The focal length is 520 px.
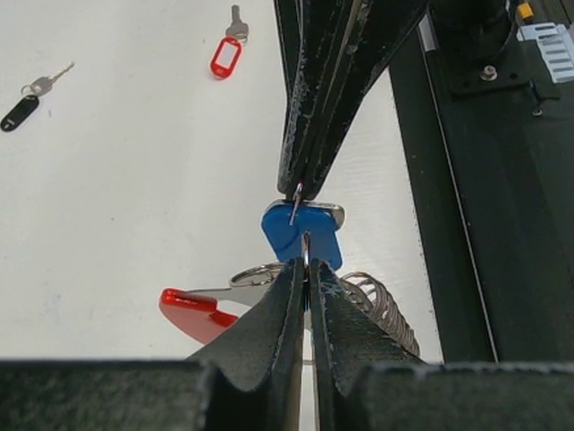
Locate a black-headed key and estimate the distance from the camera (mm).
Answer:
[22, 110], 537 mm

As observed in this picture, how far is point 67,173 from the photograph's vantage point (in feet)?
1.614

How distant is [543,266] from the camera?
0.360 m

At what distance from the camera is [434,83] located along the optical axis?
45.3cm

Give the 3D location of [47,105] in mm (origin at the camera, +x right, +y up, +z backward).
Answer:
(-247, 114, -540)

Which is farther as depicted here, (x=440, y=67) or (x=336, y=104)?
(x=440, y=67)

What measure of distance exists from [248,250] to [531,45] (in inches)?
12.26

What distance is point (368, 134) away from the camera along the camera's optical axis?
0.448 metres

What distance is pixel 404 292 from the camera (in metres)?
0.377

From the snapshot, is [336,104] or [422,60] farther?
[422,60]

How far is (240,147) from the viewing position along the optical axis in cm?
46.6

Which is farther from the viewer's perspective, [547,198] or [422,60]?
[422,60]

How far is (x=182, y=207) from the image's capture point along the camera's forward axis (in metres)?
0.449

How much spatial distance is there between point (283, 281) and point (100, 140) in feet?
1.401

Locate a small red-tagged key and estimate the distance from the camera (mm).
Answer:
(227,55), 514 mm

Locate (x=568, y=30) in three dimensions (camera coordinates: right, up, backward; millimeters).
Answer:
(257, 169, -453)

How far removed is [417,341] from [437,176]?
139mm

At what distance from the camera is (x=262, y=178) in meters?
0.445

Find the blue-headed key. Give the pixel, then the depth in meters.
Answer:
(324,240), 0.156 meters

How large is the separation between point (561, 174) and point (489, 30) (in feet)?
0.493
